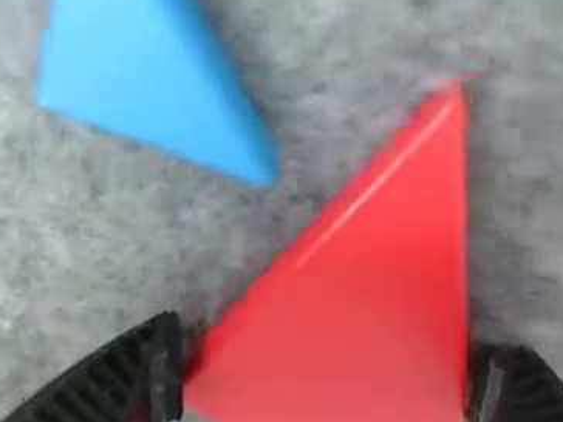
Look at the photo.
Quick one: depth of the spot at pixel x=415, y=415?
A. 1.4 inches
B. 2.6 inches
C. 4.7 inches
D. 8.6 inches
C. 4.7 inches
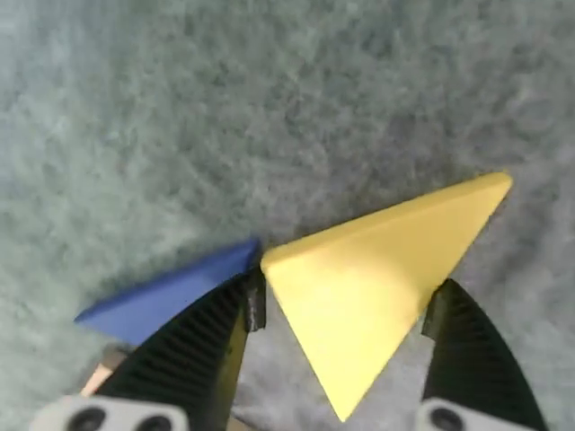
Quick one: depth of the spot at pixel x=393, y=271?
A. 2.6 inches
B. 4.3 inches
B. 4.3 inches
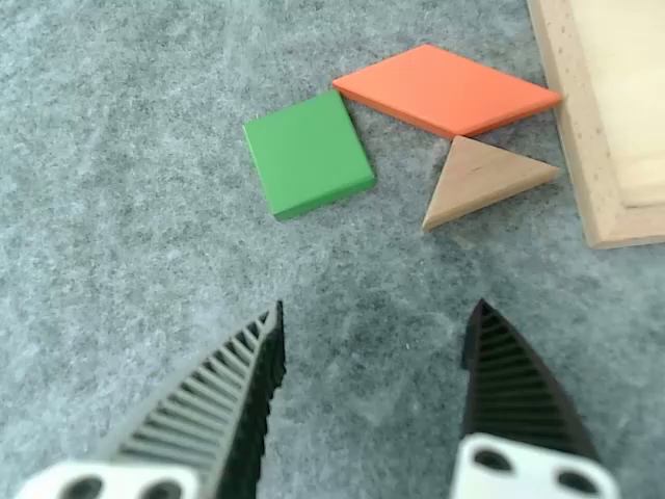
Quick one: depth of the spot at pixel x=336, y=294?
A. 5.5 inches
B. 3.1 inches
A. 5.5 inches
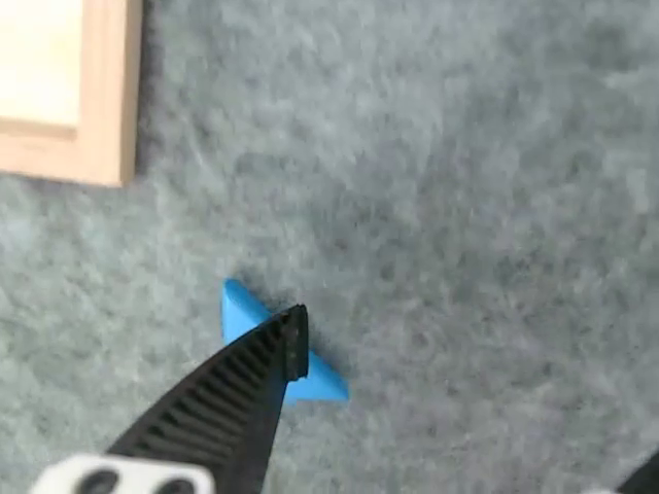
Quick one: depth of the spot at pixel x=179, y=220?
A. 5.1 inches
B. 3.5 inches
A. 5.1 inches
